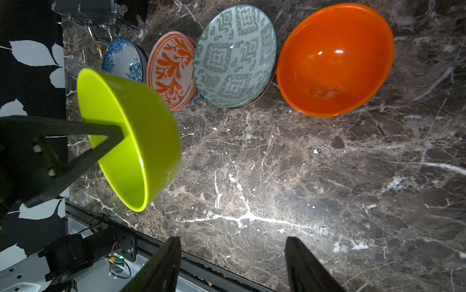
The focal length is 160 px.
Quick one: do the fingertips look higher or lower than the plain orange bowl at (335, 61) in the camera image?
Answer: Lower
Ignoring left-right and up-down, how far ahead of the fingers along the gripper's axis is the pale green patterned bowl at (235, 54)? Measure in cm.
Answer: 23.0
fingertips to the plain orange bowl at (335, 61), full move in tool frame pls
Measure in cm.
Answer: right by 13.6 / up by 8.9 / forward by 17.9
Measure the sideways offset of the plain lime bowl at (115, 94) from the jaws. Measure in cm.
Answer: left by 9.0
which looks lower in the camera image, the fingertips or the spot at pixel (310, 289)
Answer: The spot at pixel (310, 289)
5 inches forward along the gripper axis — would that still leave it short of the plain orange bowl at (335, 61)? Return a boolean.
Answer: True
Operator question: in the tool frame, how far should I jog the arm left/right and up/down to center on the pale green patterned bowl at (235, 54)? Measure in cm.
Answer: right by 0.5 / up by 9.8
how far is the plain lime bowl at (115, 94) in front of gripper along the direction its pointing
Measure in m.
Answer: 0.068
